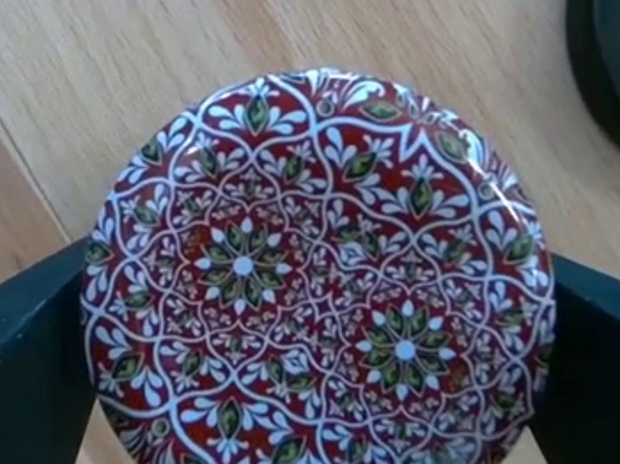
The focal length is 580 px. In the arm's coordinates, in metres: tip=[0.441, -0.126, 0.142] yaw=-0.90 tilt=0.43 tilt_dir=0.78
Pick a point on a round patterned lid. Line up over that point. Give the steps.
Round patterned lid: at (317, 293)
Going straight down, the gripper lands at: (307, 249)
Gap right in the picture ≈ 0.000 m
Gap up in the picture ≈ -0.002 m
Picture right, in the arm's axes = (cos(yaw), sin(yaw)) = (cos(-0.90), sin(-0.90)) = (0.622, -0.783)
Picture up, in the arm's axes = (-sin(yaw), cos(yaw)) = (0.783, 0.622)
Move = gap right × picture right + gap up × picture up = 0.000 × (0.622, -0.783) + (-0.002) × (0.783, 0.622) = (-0.002, -0.001) m
Goal = tip + move = (0.441, -0.126) + (-0.002, -0.001) = (0.439, -0.127) m
Length of the move = √((-0.002)² + (-0.001)²) = 0.002 m
Lined up before moving (within 0.02 m)? 0.002 < 0.02, so yes
